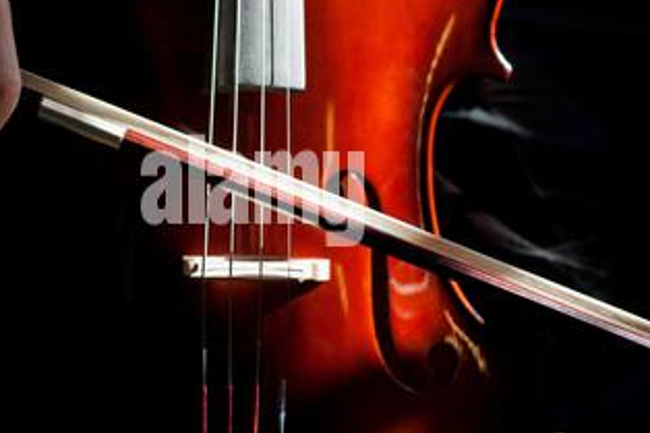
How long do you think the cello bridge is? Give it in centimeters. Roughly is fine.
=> ~9 centimetres.
